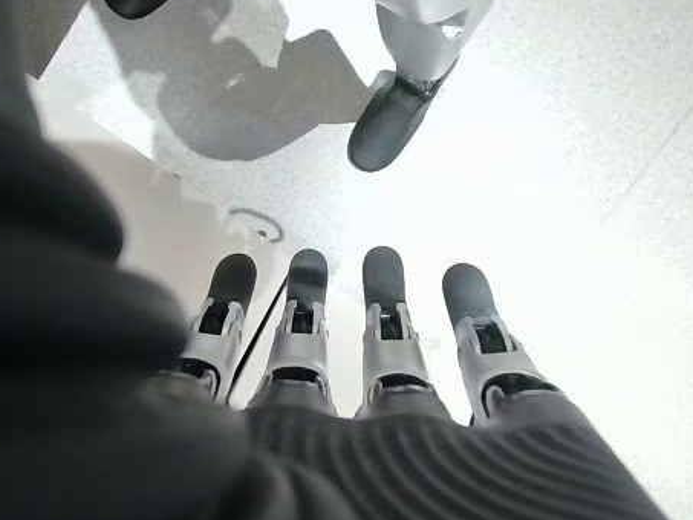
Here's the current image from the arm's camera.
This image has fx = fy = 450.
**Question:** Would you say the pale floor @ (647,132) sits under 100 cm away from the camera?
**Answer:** yes

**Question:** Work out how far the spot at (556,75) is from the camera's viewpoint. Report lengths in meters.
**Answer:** 0.520 m

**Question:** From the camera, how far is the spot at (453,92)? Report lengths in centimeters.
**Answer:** 51.9 cm

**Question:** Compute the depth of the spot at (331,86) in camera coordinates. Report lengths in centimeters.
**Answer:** 51.1 cm

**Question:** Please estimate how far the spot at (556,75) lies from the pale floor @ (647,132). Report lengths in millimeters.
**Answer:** 119 mm

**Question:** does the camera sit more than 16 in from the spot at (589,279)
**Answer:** yes

